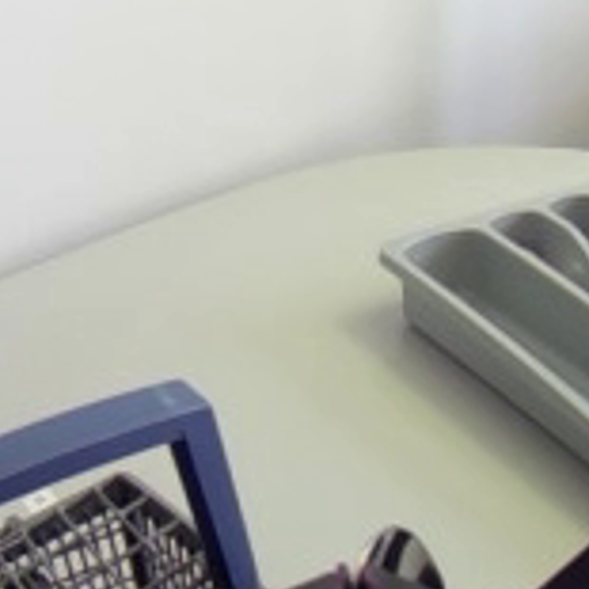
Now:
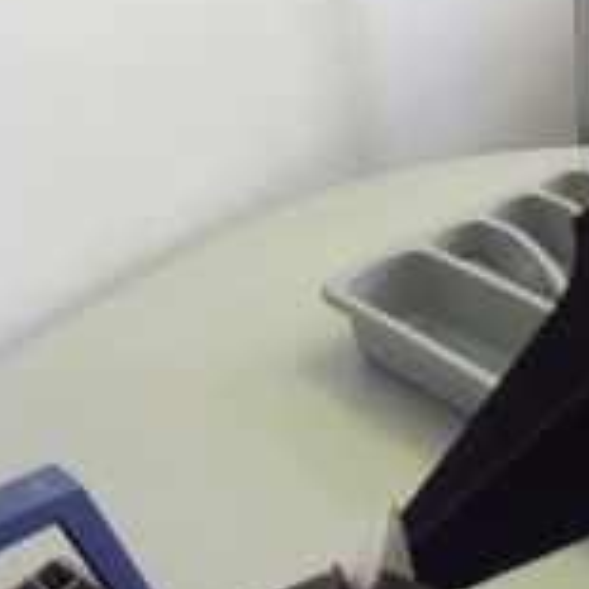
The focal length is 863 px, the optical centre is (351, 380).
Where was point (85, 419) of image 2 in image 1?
[121, 340]
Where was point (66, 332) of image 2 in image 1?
[110, 247]
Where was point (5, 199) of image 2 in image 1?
[72, 105]
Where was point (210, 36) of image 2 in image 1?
out of view
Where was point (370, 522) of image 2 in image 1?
[401, 483]
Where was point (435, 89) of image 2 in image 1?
[499, 71]
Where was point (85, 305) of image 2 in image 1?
[129, 224]
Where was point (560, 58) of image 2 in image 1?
out of view
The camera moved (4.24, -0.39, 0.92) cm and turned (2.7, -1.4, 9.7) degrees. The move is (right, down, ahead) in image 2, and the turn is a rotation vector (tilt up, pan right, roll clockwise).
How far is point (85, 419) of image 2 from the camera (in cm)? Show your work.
Match in image 1: (121, 340)
Lens distortion: too large to triangulate
Depth ≈ 61.1 cm
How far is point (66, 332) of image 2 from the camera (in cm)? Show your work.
Match in image 1: (110, 247)
Lens distortion: too large to triangulate
Depth ≈ 72.2 cm
